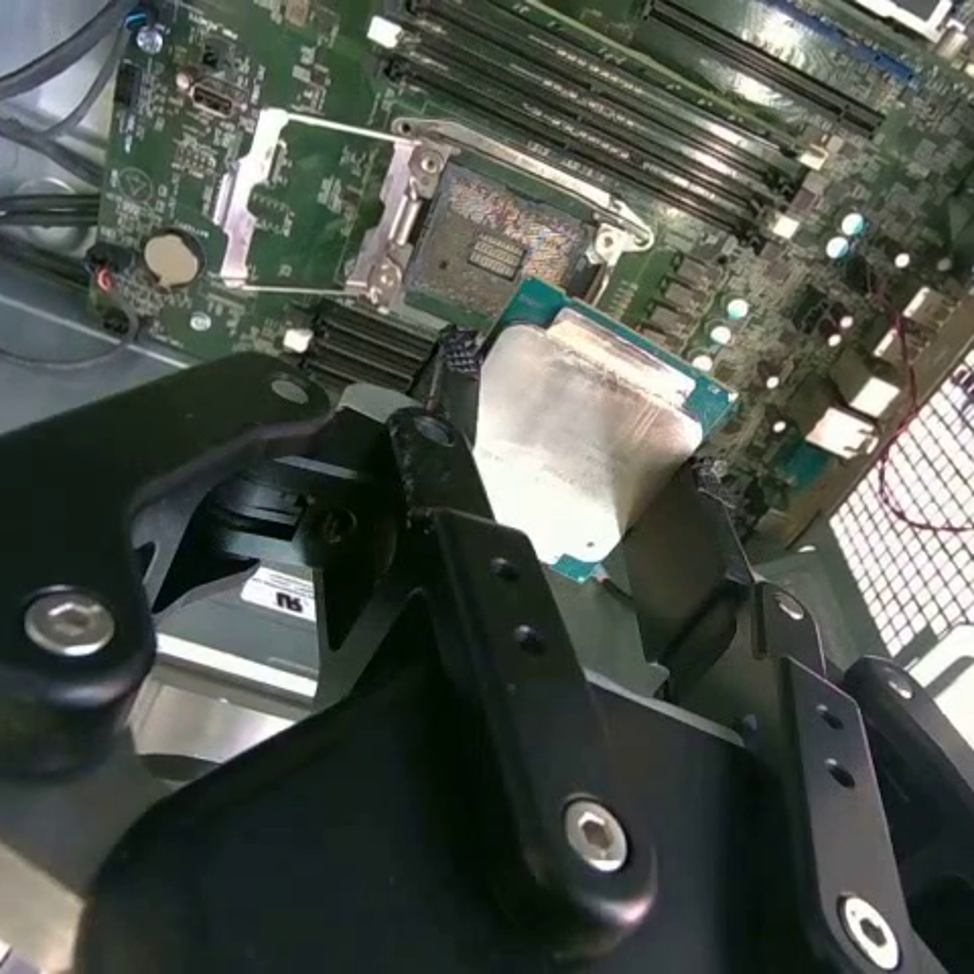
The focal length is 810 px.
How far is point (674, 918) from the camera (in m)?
0.07
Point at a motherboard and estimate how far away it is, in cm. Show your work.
Location: (341, 181)
Endpoints: (102, 264), (960, 264)
Size in the image = 960 - 102 = 858 px
Physical size ~ 32.0 cm
Distance = focal length * physical size / size in the image = 810 * 32.0 / 858 = 30.2 cm
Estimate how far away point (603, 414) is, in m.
0.14
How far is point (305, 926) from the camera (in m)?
0.05
